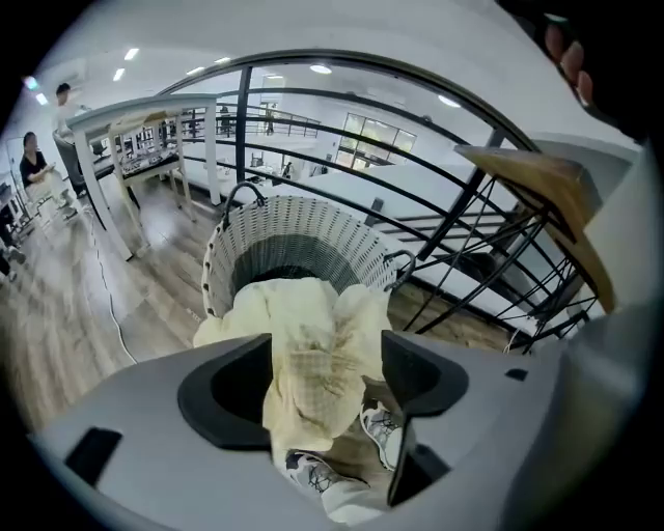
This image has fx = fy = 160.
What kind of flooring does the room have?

The floor has wood-look planks.

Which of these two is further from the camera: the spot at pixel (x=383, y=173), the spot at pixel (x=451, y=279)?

spot at pixel (x=383, y=173)

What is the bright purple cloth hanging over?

The cloth is pale yellow, not purple; it hangs over the basket's edge.

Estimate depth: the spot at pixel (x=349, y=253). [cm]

50.5

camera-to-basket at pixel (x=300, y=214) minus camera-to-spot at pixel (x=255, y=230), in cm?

8.1

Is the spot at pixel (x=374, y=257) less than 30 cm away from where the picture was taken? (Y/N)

N

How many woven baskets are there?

Just one.

